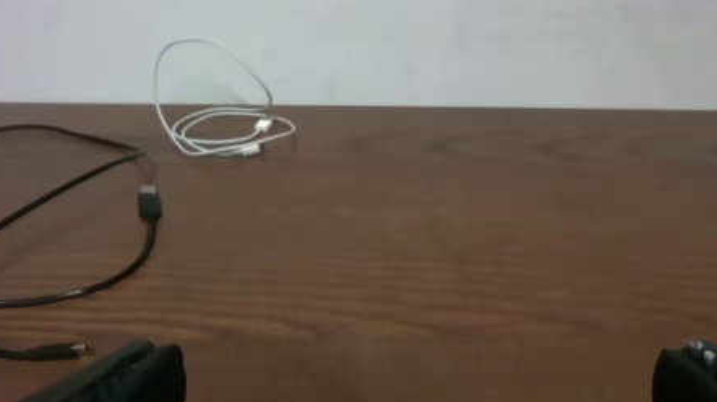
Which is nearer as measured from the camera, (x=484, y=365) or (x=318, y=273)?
(x=484, y=365)

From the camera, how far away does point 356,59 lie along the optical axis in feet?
1.924

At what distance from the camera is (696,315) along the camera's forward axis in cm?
31.9

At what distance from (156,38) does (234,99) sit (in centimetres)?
10.1

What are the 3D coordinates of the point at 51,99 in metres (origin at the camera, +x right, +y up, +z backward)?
(-0.345, 0.116, -0.637)

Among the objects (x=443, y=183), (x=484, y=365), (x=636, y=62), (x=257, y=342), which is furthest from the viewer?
(x=636, y=62)

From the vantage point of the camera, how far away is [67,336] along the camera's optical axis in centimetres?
33.7

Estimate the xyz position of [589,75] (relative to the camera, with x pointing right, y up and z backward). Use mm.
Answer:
(267, 145, -577)

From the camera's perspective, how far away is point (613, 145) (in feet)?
1.704

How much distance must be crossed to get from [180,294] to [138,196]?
12.2 centimetres

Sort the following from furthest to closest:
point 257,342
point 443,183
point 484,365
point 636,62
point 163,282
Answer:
point 636,62 → point 443,183 → point 163,282 → point 257,342 → point 484,365

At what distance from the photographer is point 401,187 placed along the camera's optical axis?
466mm

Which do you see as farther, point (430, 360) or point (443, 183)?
point (443, 183)

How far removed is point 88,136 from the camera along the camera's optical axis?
0.562m

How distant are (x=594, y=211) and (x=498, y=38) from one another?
0.784 feet

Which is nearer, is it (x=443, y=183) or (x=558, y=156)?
(x=443, y=183)

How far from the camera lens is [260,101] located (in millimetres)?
622

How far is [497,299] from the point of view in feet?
1.125

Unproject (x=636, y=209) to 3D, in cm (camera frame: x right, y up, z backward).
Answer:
(23.6, -0.8, -42.2)

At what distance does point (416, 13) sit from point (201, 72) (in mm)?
247

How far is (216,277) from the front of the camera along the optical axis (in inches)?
14.75

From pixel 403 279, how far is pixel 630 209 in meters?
0.212

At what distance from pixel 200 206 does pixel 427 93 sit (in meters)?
0.287
